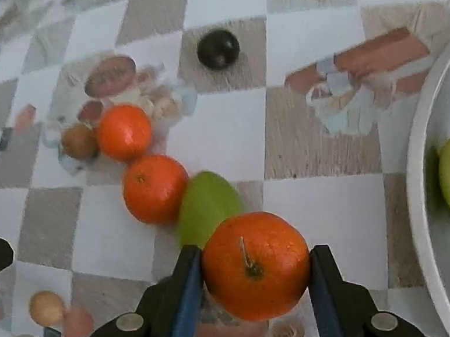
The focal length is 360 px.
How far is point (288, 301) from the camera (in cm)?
10.9
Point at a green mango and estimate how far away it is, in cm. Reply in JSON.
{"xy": [210, 201], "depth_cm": 17.3}
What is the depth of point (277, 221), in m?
0.12
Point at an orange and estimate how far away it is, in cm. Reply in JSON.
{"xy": [125, 132], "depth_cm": 20.9}
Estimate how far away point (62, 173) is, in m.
0.25
